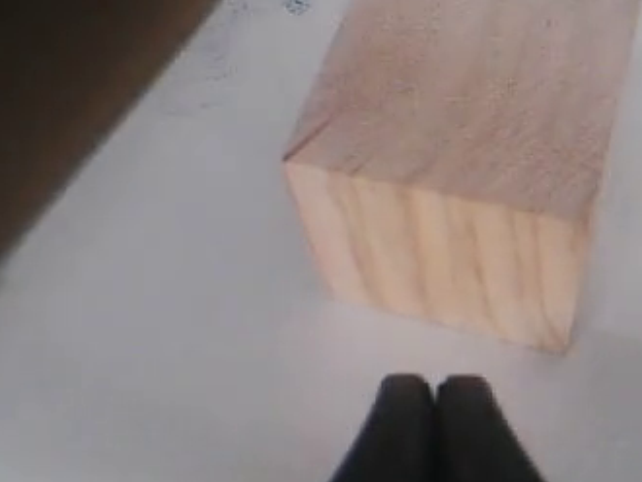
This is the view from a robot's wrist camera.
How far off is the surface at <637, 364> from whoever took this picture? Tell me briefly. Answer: 21.5 cm from the camera.
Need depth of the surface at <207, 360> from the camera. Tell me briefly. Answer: Somewhere near 23.0 cm.
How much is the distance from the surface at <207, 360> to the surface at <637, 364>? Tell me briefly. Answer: 10.0 cm or so.
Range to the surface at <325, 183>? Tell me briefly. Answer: About 18.5 cm.
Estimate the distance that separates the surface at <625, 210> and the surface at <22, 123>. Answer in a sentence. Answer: That's roughly 16.0 cm.
